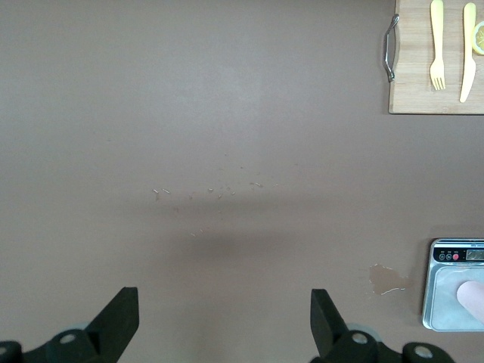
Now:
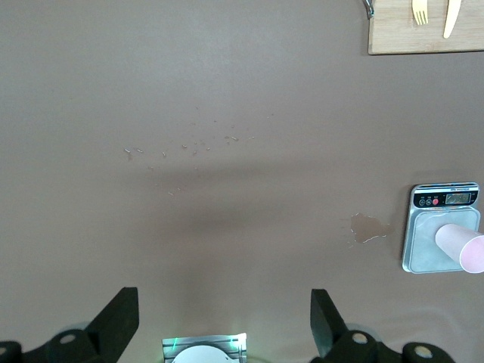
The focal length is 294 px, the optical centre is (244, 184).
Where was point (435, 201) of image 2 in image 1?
[455, 256]
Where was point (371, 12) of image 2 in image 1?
[392, 76]
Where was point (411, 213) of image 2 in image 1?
[431, 267]
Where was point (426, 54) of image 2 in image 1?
[443, 116]
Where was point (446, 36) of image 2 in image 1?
[462, 100]
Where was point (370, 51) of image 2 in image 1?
[390, 111]
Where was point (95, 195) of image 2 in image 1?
[120, 232]
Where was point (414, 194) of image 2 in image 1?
[433, 248]
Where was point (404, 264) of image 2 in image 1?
[425, 320]
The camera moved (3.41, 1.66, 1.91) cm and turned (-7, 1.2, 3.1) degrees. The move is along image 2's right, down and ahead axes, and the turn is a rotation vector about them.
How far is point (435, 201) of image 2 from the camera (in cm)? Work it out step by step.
In image 1: (455, 256)
Lens distortion: small
Corrected for the turn = (455, 256) rotated by (7, -1.2, -3.1) degrees = (444, 207)
Disparity in x = 444 - 435 = 9 px, too small to triangulate
Estimated depth ≈ 60.4 cm
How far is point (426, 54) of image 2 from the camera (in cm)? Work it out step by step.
In image 1: (443, 116)
Lens distortion: small
Corrected for the turn = (443, 116) rotated by (7, -1.2, -3.1) degrees = (437, 67)
Disparity in y = 67 - 54 = 13 px
Pixels from centre = 67 - 184 = -117 px
Depth = (focal length × move down - pixels from centre × move ahead) / disparity = (294 × 1.66 - (-117) × 1.91) / 13 = (488.04 - (-223.47)) / 13 = 711.51 / 13 = 54.7 cm
